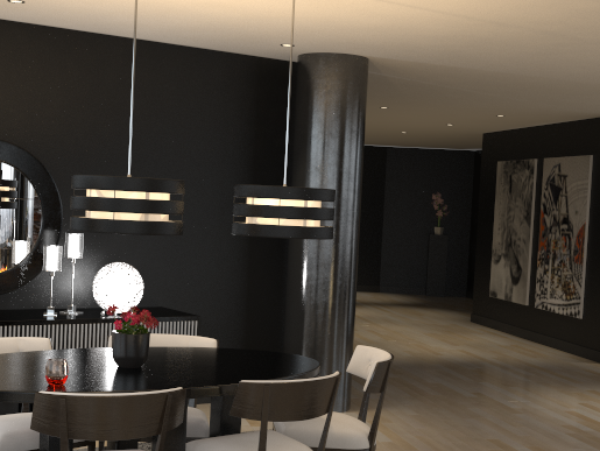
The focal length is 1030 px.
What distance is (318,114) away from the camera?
25.6 feet

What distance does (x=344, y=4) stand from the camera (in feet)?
19.3

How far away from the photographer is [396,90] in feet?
32.9

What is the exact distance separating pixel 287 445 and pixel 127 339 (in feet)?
3.00

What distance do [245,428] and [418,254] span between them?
40.6ft

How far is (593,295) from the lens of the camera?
1160cm

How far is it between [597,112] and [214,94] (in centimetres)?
508

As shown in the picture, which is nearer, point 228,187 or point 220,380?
point 220,380

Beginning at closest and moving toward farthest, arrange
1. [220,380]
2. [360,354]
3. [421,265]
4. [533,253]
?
[220,380] < [360,354] < [533,253] < [421,265]

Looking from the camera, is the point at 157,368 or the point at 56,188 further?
the point at 56,188

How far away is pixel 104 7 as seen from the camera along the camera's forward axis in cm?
635

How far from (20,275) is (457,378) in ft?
14.9

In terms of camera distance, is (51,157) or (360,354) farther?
(51,157)

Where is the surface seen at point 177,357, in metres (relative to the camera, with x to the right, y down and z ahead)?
(-0.63, 0.68, 5.31)

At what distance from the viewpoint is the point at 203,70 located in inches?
309

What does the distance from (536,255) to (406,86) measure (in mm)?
4220

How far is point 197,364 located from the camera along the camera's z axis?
5.12 metres

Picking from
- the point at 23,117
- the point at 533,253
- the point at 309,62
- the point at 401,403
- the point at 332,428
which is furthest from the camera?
the point at 533,253

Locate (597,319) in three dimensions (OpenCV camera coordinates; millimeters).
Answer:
(3314, 1055, 11493)

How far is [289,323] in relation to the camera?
26.1 ft

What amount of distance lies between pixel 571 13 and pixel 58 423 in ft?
12.0

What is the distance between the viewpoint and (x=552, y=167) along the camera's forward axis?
1265cm

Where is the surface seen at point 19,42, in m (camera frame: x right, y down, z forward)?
(-1.91, -1.24, 7.02)
